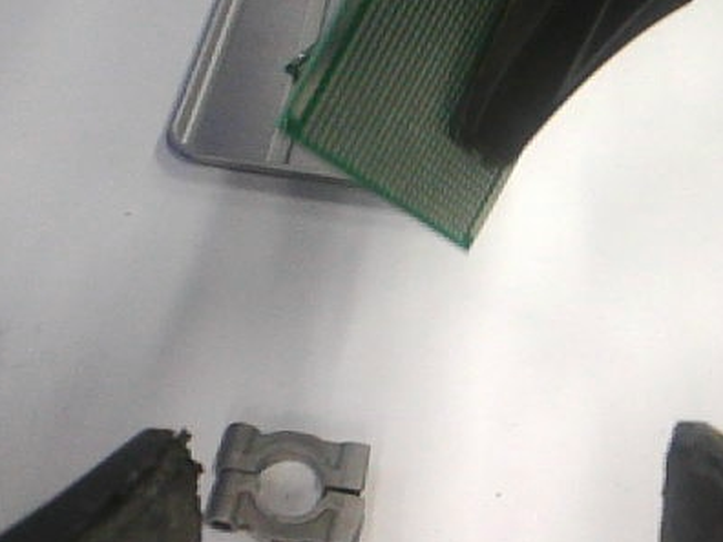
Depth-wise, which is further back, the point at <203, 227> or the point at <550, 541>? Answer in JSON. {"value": "point at <203, 227>"}
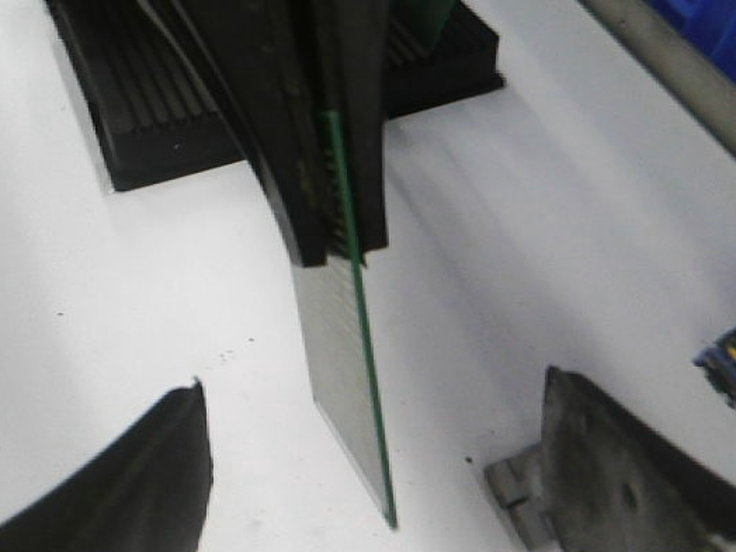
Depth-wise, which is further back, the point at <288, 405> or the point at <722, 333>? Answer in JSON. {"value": "point at <722, 333>"}
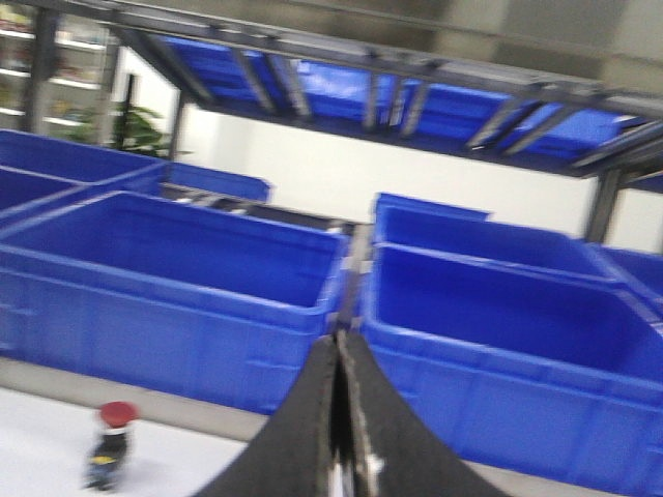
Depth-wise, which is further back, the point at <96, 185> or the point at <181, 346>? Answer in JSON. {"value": "point at <96, 185>"}
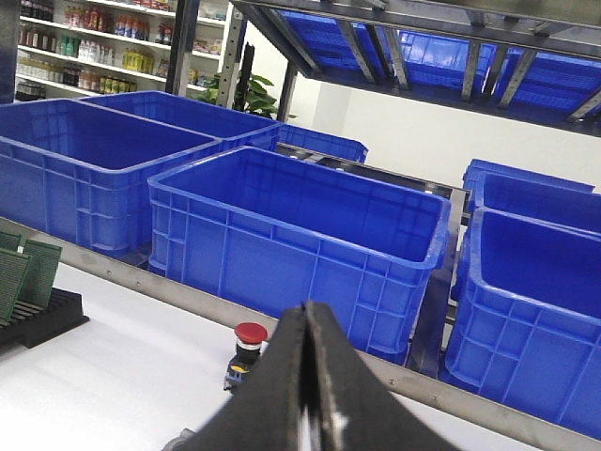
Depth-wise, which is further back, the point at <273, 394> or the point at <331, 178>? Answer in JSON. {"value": "point at <331, 178>"}
